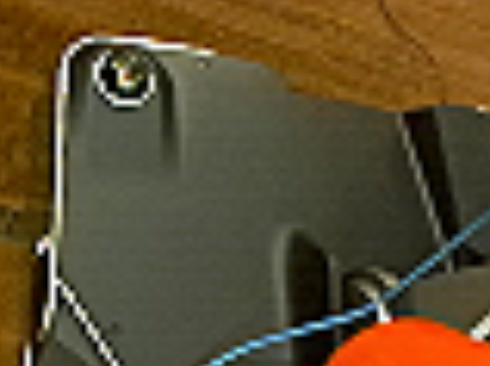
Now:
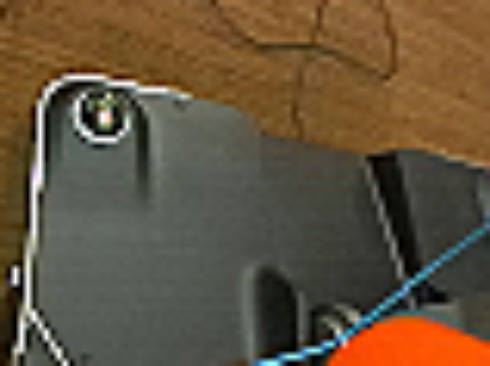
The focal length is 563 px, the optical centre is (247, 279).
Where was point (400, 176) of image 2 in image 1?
[437, 134]
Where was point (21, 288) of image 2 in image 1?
[47, 258]
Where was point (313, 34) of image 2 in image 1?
out of view
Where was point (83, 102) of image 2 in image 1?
[105, 63]
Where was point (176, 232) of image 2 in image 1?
[204, 197]
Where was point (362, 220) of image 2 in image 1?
[398, 181]
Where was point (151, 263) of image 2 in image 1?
[179, 230]
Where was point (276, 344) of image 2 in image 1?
[305, 311]
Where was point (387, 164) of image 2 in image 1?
[424, 122]
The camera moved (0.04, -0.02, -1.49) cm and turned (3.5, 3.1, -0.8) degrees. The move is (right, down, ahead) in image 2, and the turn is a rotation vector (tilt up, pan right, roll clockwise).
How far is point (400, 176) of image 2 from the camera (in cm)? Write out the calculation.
In image 1: (437, 134)
Lens distortion: small
Corrected for the turn = (437, 134) rotated by (-3.5, -3.1, 0.8) degrees = (403, 175)
Disparity in x = 403 - 400 = 3 px, too small to triangulate
Depth: about 69.3 cm
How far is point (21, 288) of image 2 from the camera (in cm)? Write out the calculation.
In image 1: (47, 258)
Lens distortion: small
Corrected for the turn = (47, 258) rotated by (-3.5, -3.1, 0.8) degrees = (12, 289)
Disparity in x = 12 - 21 = -9 px, too small to triangulate
Depth: about 45.3 cm
